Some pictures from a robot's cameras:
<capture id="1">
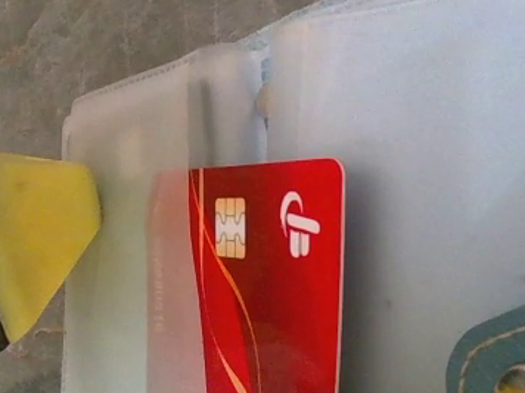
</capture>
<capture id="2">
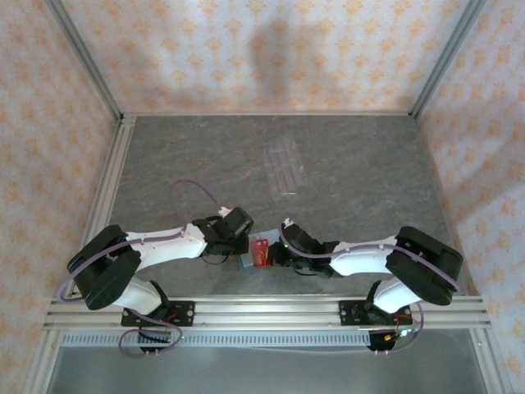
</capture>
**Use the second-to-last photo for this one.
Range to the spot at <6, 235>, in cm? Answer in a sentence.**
Seen from the camera, the spot at <6, 235> lies at a depth of 11.0 centimetres.

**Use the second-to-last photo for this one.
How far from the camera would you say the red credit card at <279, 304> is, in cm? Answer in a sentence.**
Seen from the camera, the red credit card at <279, 304> lies at a depth of 9.6 centimetres.

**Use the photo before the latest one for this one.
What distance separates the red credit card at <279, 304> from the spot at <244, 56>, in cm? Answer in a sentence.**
A string stretched from the red credit card at <279, 304> to the spot at <244, 56> would measure 5.0 centimetres.

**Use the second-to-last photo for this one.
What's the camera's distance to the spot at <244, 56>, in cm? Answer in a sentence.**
The distance from the camera to the spot at <244, 56> is 11.6 centimetres.

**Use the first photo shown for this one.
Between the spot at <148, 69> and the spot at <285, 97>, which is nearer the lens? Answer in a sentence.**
Weighing the spot at <285, 97> against the spot at <148, 69> for camera distance, the nearer is the spot at <285, 97>.

